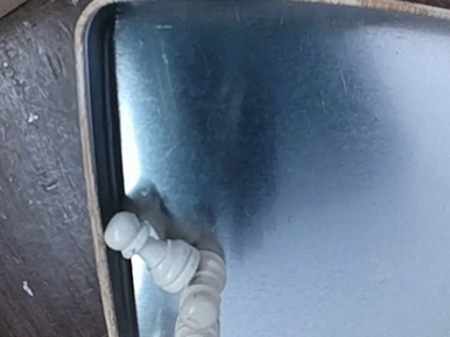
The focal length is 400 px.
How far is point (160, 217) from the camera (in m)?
0.12
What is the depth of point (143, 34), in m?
0.10
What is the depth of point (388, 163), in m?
0.12
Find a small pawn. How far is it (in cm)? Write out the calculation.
Pixel: (173, 260)
Edge pixels: (107, 225), (191, 276)
Span in pixels = √((191 - 107)² + (276 - 225)²) = 98 px
Physical span ≈ 2.9 cm
Depth = focal length × physical span / span in pixels = 400 × 2.9 / 98 = 11.8 cm
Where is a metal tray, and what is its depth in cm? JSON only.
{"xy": [364, 147], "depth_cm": 11.6}
